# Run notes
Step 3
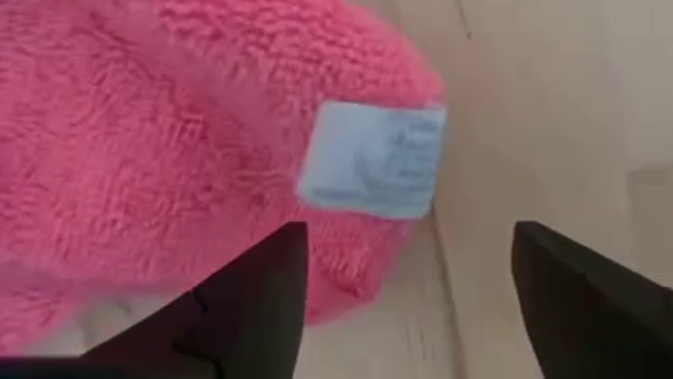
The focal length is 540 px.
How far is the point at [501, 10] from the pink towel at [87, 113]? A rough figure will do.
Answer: 4 inches
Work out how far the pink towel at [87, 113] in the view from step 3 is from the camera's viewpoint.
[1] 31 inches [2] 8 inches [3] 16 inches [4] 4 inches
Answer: [4]
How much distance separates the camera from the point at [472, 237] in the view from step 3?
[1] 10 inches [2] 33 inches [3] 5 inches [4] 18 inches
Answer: [3]
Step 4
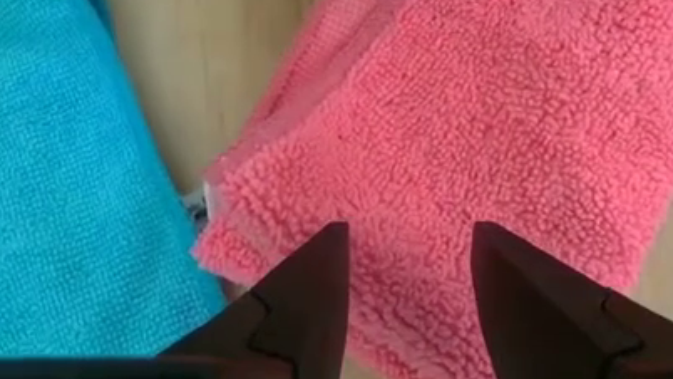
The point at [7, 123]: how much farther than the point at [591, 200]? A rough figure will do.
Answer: 2 inches
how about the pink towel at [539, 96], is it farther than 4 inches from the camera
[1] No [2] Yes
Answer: [2]
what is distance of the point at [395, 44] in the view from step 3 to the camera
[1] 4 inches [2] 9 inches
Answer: [1]
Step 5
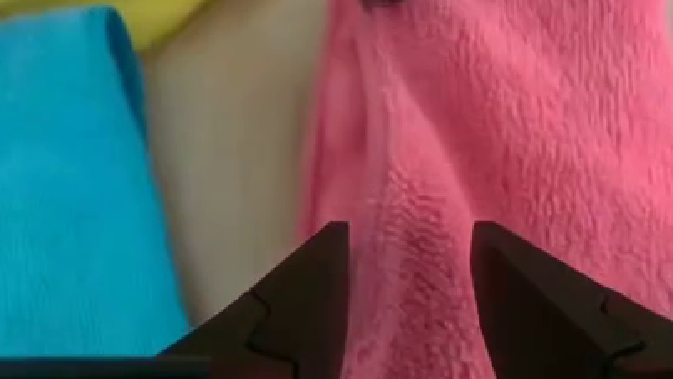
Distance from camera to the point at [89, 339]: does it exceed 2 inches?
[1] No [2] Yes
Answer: [2]
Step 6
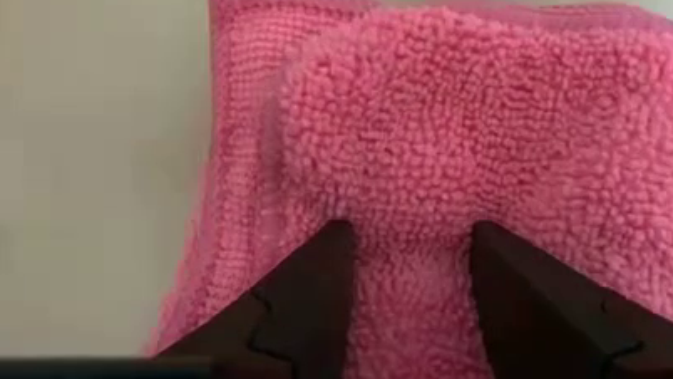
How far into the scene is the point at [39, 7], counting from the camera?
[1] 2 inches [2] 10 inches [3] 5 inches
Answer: [3]
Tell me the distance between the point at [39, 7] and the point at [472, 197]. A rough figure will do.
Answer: 4 inches
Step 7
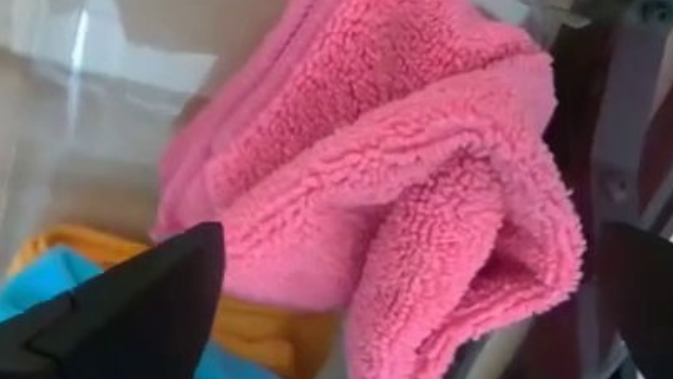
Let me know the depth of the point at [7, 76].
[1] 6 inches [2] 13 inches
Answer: [1]
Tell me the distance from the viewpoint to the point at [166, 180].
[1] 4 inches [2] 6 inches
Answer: [2]
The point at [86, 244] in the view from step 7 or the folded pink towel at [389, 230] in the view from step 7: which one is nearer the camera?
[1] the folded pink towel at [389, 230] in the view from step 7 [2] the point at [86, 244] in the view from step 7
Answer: [1]
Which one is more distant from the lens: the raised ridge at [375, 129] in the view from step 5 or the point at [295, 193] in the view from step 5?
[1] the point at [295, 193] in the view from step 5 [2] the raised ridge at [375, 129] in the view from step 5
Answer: [1]
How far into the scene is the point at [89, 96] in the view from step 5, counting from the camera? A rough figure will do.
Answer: 6 inches
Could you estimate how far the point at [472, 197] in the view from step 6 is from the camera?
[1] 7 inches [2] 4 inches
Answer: [2]
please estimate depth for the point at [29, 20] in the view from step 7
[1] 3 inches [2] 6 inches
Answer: [2]
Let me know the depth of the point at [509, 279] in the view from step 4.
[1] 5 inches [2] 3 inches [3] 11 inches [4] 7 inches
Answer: [2]
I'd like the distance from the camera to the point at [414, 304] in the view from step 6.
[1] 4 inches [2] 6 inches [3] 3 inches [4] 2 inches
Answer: [1]
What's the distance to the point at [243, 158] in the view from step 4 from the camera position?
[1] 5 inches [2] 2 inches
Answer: [1]
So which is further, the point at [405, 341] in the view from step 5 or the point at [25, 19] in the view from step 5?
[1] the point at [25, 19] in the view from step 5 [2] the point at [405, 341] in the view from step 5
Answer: [1]
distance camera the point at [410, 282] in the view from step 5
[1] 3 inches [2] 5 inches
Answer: [2]
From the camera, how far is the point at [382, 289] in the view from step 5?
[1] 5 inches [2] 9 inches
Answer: [1]
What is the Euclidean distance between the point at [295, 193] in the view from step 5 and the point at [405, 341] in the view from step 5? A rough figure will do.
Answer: 2 inches
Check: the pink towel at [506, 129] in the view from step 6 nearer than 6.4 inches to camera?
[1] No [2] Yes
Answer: [2]
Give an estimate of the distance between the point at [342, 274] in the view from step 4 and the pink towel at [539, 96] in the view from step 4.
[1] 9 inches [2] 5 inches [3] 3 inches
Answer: [3]
